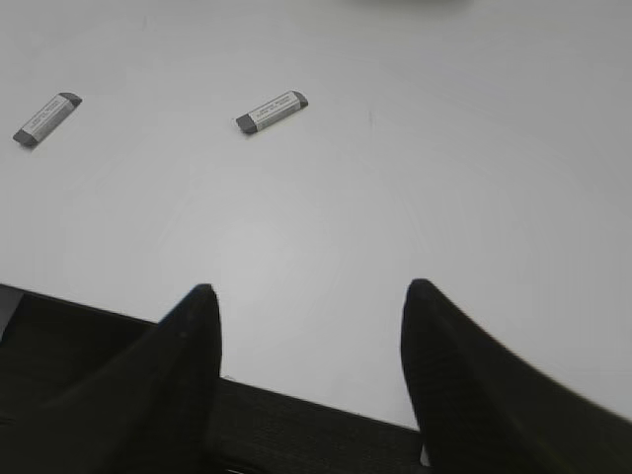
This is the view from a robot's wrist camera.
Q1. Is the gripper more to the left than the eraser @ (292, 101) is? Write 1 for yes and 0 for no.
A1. 0

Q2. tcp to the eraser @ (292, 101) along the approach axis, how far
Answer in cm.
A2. 32 centimeters forward.

